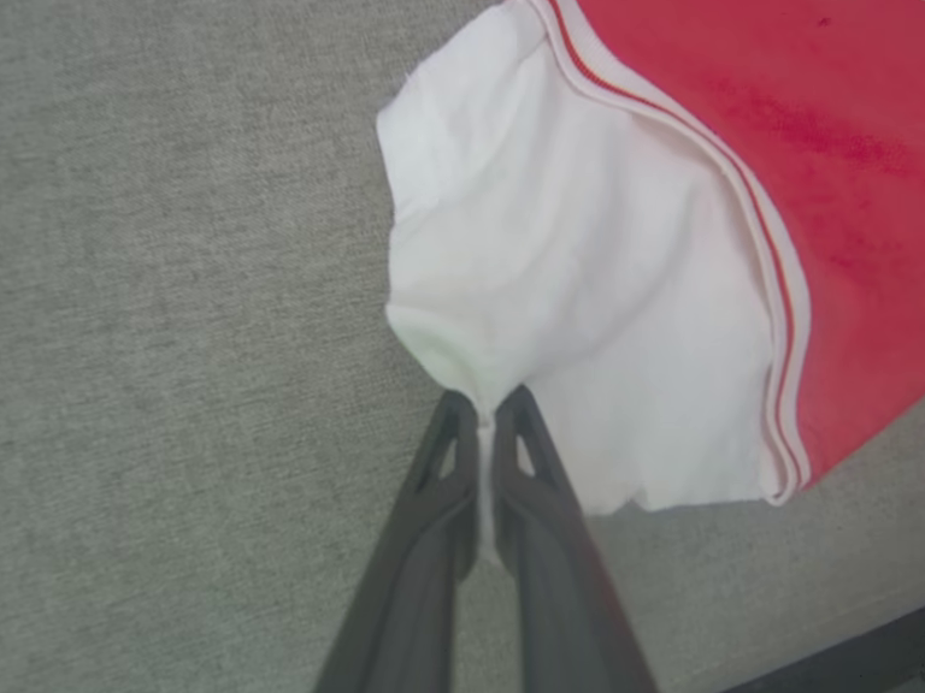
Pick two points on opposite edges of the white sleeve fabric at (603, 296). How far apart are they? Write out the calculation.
Actual span ≈ 12.9 cm
Opposite edges: (381, 112), (762, 429)
Apparent span = √((762 - 381)² + (429 - 112)²) = 496 px
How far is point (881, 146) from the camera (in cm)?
17.3
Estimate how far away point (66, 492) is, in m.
0.138
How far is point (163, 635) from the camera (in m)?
0.140
